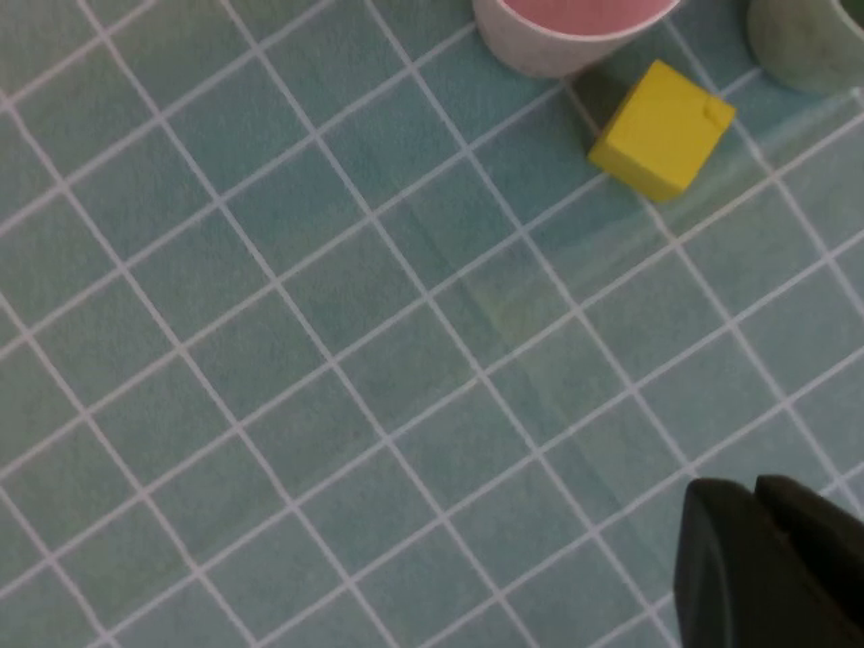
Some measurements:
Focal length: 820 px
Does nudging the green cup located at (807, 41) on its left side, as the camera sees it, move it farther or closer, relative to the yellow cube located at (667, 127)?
farther
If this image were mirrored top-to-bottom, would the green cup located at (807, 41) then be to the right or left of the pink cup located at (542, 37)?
right
